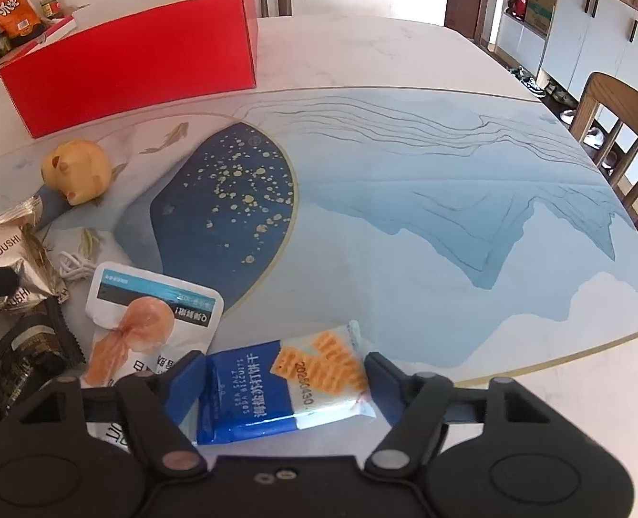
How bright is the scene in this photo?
The scene is brightly lit, with the tabletop clearly visible.
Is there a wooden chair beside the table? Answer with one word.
Yes
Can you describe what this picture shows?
A black gripper is positioned around a blue and white snack packet on a table with a blue and white landscape design, with other packets, a small yellowish figurine and a red box nearby.
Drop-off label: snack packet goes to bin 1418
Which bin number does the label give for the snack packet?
Bin 1418
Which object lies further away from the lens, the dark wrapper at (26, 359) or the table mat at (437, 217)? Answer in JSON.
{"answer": "table mat"}
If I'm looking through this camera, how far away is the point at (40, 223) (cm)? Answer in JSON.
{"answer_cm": 22.4}
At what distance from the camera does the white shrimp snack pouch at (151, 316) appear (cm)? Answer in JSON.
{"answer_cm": 16.1}
